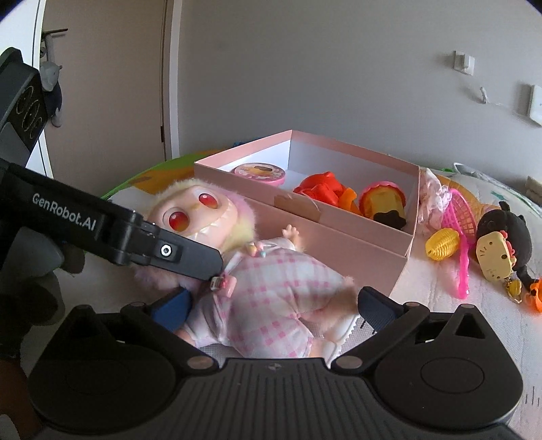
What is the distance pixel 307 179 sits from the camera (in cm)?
25.9

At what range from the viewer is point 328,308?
4.32 inches

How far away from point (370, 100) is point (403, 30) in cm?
35.8

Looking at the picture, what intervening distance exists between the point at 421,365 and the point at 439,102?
41.42 inches

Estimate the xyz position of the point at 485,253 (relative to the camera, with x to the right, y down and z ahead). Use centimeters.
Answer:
(20.8, 2.8, 18.7)

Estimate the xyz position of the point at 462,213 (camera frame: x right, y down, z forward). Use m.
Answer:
(0.228, -0.015, 0.249)

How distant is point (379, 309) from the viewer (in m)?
0.090

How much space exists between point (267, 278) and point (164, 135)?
152.9 cm

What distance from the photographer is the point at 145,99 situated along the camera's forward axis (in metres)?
1.129

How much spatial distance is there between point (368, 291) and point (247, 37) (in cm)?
128.8

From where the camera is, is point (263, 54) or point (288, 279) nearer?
point (288, 279)

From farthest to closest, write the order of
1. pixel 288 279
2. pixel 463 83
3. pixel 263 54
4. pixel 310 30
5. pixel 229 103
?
pixel 229 103
pixel 263 54
pixel 310 30
pixel 463 83
pixel 288 279

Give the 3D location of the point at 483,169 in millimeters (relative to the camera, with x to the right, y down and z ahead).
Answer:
(836, -227, 748)

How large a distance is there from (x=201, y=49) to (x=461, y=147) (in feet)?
4.462

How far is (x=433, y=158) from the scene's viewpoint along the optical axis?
2.803ft

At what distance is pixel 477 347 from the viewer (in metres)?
0.045

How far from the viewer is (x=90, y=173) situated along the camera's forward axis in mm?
1028

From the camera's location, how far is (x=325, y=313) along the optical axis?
0.109m

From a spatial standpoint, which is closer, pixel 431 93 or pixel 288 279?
pixel 288 279

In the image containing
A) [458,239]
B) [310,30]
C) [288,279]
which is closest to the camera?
[288,279]

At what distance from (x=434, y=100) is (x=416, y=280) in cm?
92.1

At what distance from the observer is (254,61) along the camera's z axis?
1017 mm
